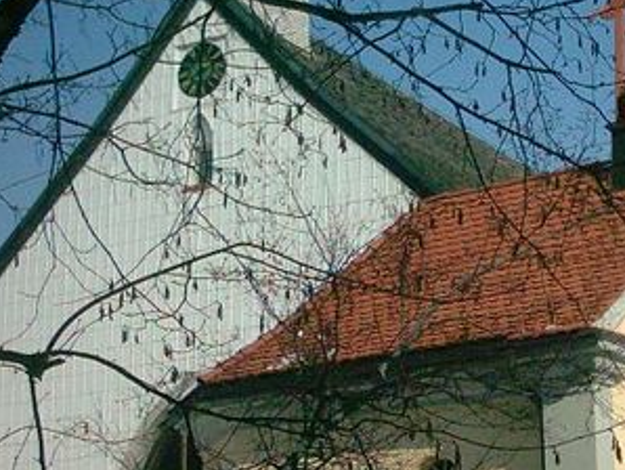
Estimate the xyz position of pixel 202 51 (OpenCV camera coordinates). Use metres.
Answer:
(-0.39, -0.65, 5.73)

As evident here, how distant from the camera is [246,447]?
54.0 ft

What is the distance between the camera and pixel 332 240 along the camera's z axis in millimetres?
16933

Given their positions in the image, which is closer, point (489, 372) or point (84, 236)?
point (489, 372)

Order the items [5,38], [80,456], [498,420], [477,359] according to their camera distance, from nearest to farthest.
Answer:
[5,38], [477,359], [498,420], [80,456]

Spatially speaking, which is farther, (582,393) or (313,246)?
(313,246)

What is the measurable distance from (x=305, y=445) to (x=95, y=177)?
16.6m

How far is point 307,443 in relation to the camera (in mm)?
6348

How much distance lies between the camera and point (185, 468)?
57.4ft

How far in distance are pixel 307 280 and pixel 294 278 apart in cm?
6

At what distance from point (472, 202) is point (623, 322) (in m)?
2.96

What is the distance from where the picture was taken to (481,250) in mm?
16077

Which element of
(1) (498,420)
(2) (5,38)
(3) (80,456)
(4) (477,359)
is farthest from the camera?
(3) (80,456)

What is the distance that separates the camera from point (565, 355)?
14.7m

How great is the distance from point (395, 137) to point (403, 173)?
0.74 metres

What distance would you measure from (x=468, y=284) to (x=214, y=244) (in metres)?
6.10

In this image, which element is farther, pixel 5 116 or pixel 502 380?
pixel 502 380

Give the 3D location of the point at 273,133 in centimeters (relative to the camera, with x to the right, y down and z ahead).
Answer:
(-49, -129, 2040)

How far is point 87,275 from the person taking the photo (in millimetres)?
21767

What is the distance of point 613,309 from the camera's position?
15.1m

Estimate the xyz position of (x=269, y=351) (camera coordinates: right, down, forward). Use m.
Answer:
(-0.47, 1.27, 17.57)

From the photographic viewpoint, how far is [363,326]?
16193 millimetres

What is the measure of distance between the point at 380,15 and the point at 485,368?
33.0 ft
